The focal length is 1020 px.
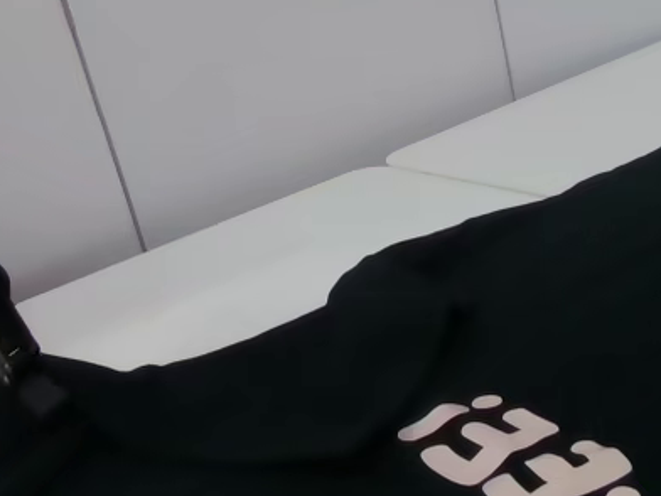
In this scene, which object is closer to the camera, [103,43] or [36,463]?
[36,463]

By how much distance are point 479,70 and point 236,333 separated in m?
0.478

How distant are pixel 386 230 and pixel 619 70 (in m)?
0.395

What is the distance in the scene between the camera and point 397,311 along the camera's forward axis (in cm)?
57.2

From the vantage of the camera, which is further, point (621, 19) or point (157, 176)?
point (621, 19)

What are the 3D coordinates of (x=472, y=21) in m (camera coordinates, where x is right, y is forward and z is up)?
(0.136, 0.971, 0.217)

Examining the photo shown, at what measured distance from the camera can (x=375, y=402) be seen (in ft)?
1.603

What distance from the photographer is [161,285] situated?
0.735 m

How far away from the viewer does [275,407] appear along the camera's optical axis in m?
0.506

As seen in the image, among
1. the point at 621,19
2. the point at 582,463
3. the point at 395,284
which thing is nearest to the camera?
the point at 582,463

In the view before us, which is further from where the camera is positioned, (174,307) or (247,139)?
(247,139)

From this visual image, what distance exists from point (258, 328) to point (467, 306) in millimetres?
133

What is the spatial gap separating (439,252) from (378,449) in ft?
0.686

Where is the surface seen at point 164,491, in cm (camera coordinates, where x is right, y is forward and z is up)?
(-7.4, 46.0, -10.8)

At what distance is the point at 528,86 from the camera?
40.00 inches

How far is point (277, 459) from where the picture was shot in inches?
18.14

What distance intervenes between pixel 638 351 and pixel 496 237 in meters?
0.184

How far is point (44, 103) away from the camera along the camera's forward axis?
0.826m

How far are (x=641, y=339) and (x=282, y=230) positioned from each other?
35.8 centimetres

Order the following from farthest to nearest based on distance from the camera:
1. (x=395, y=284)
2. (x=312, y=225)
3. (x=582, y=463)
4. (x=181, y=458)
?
(x=312, y=225) > (x=395, y=284) > (x=181, y=458) > (x=582, y=463)

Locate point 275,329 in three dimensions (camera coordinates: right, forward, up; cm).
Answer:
(-3.1, 58.4, -4.7)

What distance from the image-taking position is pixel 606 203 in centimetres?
66.1

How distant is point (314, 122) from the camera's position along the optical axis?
3.047 feet
